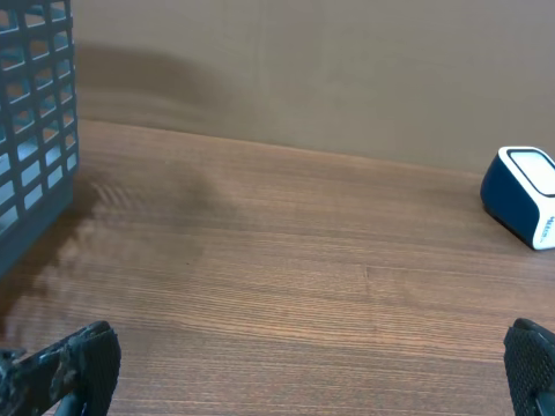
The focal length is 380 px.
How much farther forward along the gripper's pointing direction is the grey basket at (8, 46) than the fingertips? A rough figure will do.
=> Looks like 20cm.
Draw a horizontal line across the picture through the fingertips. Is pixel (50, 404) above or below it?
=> In the picture, pixel (50, 404) is below the fingertips.
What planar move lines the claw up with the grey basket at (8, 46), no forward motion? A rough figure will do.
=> Shift it 21cm to the left and 6cm up.
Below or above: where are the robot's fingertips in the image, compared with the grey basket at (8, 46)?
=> In the image, the robot's fingertips are below the grey basket at (8, 46).
